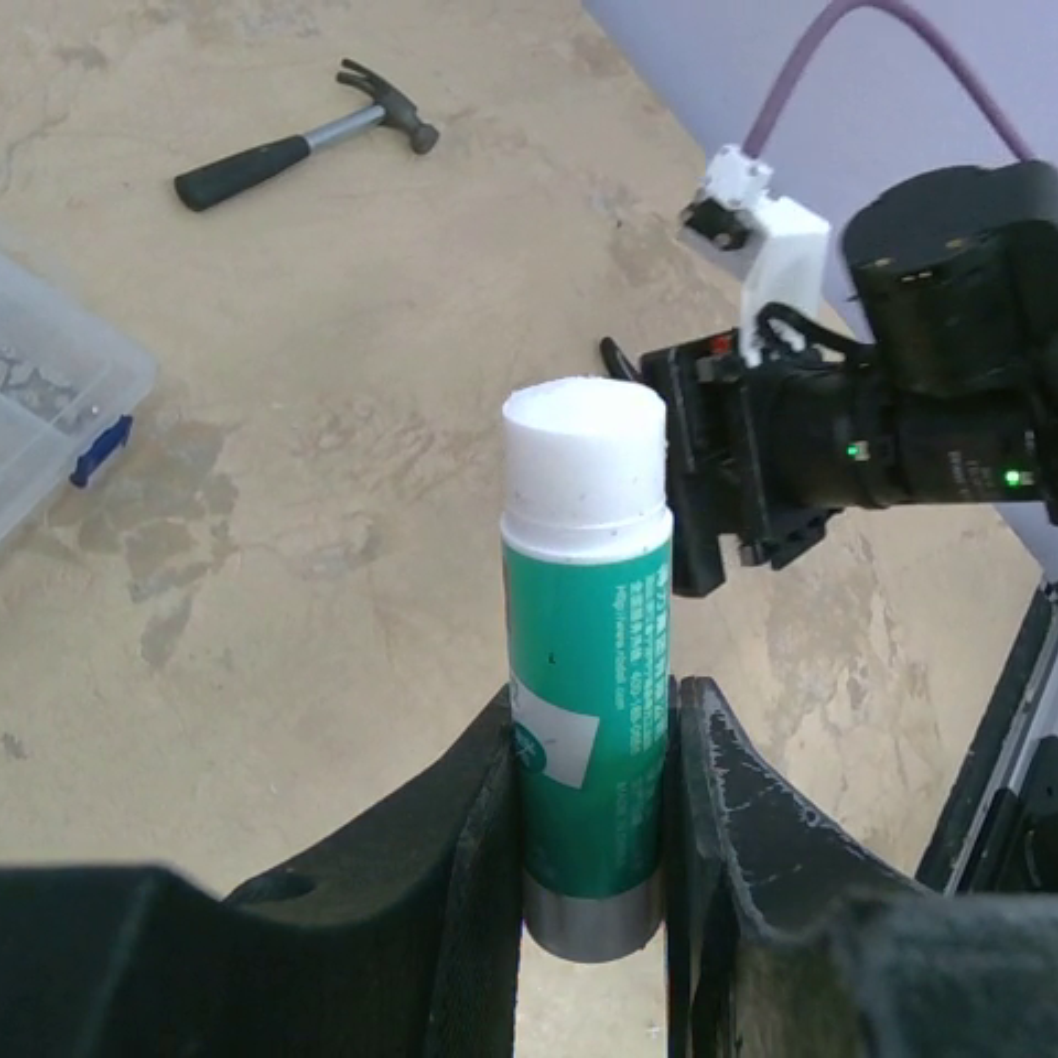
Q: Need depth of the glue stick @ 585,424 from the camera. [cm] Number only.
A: 9.5
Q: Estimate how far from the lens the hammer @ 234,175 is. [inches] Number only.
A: 18.8
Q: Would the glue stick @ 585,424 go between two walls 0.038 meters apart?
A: yes
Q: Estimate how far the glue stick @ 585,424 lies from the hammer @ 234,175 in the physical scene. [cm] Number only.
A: 47.1
